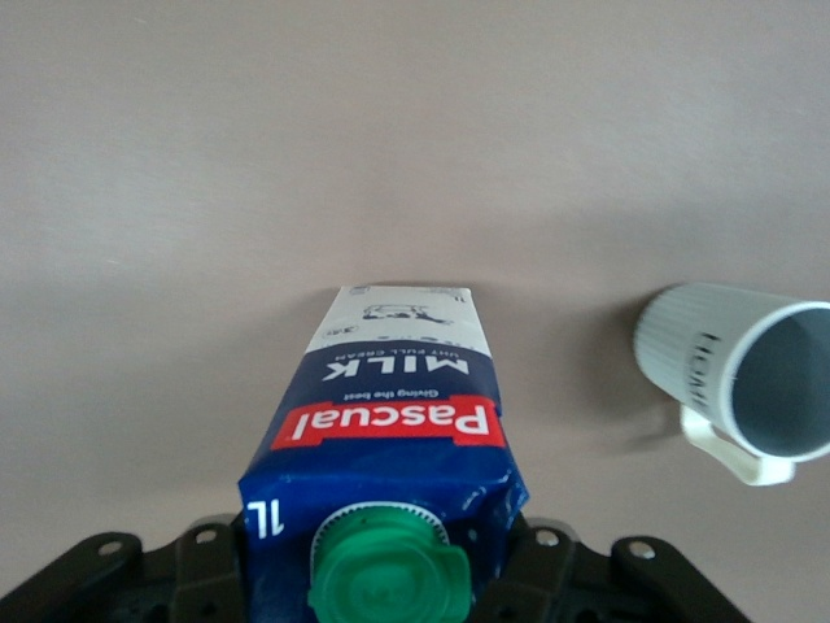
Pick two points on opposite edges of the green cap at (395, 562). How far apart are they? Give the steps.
Physical span ≈ 3.4 cm
Opposite edges: (310, 562), (468, 562)
Span in pixels = 468 − 310 = 158 px
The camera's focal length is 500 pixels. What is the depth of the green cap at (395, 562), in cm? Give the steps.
Depth = focal length × physical span / span in pixels = 500 × 3.4 / 158 = 10.8 cm
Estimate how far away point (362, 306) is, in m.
0.243
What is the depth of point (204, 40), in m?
0.287
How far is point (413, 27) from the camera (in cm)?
29.2
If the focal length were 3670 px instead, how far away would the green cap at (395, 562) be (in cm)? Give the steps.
Depth = focal length × physical span / span in pixels = 3670 × 3.4 / 158 = 79.0 cm
